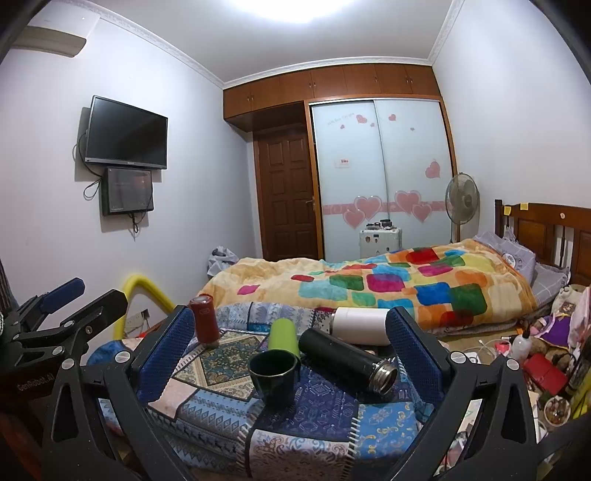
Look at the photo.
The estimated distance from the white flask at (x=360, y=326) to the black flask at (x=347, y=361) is 11.7cm.
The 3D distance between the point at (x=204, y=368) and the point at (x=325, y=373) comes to 25.4cm.
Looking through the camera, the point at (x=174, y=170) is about 169.0cm away.
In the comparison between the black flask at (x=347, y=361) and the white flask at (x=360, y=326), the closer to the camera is the black flask.
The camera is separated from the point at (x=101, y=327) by 9.6cm.
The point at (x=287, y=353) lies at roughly 32.8cm from the camera.
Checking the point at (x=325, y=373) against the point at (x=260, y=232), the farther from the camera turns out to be the point at (x=260, y=232).
